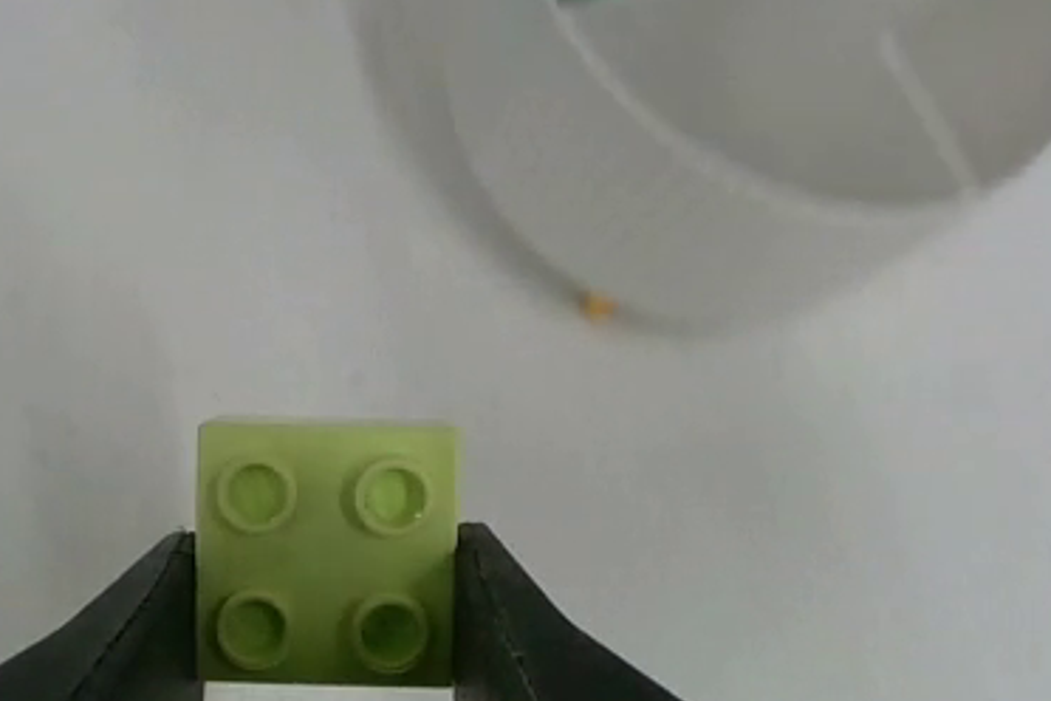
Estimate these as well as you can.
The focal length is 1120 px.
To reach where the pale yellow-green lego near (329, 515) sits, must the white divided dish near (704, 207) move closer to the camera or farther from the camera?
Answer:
closer
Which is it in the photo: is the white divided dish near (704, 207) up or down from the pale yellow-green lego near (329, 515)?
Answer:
up
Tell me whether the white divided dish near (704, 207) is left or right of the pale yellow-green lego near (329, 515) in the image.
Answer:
right
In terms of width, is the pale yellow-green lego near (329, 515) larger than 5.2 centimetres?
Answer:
no
